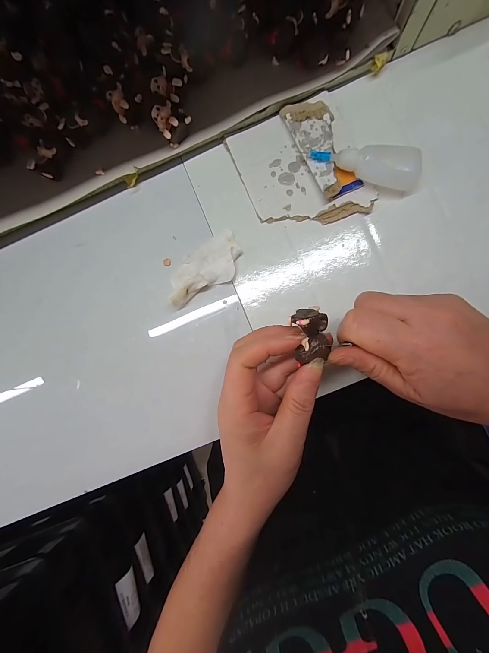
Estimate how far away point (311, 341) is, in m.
0.180
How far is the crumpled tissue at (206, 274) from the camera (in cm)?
25.4
